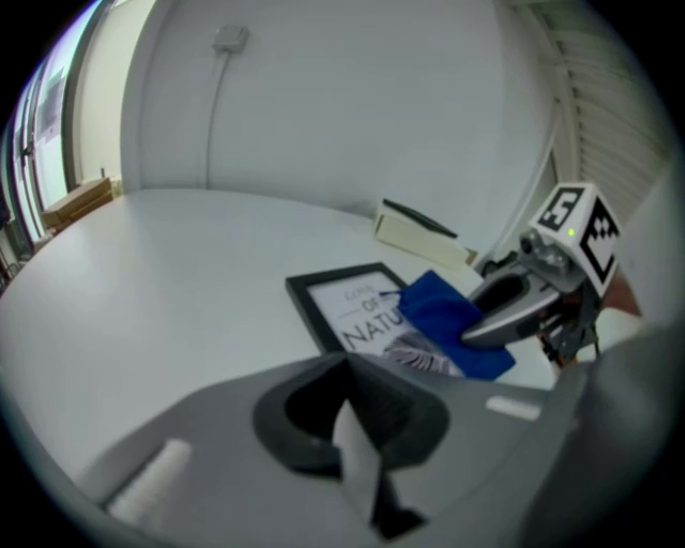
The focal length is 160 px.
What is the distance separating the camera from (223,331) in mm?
108

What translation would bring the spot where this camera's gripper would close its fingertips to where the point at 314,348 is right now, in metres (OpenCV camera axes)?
(-0.032, 0.007, 0.013)

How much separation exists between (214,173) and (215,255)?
443 millimetres

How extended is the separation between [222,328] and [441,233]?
458 millimetres

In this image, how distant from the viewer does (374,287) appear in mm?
201

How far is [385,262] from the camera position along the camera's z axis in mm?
280

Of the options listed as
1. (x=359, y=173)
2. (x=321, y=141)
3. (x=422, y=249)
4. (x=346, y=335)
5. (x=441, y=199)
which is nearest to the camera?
(x=346, y=335)

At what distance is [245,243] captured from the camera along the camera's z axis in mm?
210

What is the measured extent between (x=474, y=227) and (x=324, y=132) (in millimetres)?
968

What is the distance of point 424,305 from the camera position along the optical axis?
0.448 ft

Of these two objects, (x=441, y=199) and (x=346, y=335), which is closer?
(x=346, y=335)

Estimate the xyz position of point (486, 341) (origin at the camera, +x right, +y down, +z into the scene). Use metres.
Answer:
(0.129, 0.061, 0.111)

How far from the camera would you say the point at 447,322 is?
13.3 cm

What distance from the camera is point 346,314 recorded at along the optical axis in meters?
0.154

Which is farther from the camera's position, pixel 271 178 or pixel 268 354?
pixel 271 178

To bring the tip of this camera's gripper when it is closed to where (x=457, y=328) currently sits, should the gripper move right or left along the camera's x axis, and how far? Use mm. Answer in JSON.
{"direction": "right", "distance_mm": 101}

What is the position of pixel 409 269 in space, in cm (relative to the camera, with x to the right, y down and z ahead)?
(12.3, -0.9, 28.9)

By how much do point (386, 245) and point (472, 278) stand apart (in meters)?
0.264

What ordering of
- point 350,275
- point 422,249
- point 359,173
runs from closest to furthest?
point 350,275 < point 422,249 < point 359,173

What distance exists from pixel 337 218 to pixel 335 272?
0.855 ft

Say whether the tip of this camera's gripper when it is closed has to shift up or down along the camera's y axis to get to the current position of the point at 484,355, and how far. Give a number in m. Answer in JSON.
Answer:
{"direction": "down", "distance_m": 0.027}

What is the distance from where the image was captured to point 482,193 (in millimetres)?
670

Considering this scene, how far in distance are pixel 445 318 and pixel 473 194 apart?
91.9 centimetres

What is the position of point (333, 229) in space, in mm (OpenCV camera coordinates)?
(-22, -96, 338)

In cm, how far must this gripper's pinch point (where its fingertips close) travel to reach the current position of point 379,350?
3.4

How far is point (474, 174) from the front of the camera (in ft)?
1.956

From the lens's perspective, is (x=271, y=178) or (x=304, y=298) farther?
(x=271, y=178)
